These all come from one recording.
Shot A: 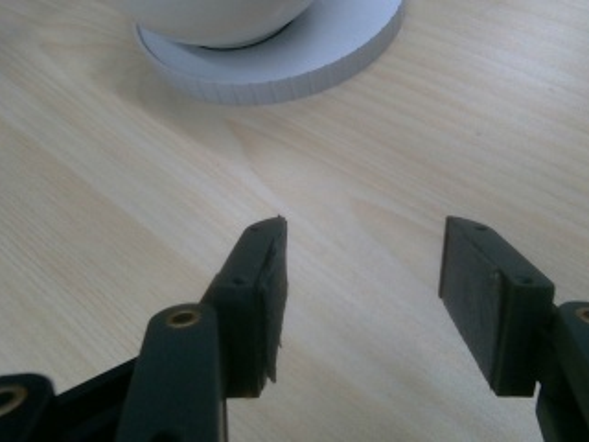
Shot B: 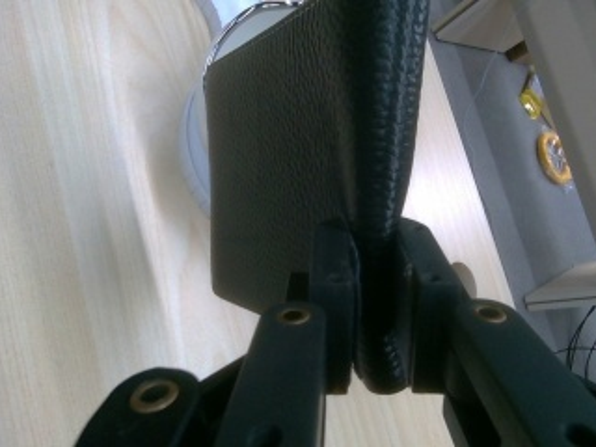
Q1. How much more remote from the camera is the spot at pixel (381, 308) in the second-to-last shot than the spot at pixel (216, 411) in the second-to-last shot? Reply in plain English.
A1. The spot at pixel (381, 308) in the second-to-last shot sits 4.1 inches further back.

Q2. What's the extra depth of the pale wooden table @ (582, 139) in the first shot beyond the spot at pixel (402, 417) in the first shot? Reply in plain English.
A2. 1.2 inches more distance.

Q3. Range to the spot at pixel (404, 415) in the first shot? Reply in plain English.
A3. Roughly 5.4 inches from the viewpoint.

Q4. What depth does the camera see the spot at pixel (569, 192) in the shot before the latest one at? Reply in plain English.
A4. I'd say 6.2 inches.

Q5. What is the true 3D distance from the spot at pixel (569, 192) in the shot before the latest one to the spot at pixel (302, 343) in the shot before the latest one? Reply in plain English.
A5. Around 5.0 inches.

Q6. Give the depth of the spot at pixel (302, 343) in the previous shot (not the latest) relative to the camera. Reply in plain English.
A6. 6.1 inches.

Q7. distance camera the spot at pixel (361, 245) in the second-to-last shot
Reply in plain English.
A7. 6.6 inches, roughly.

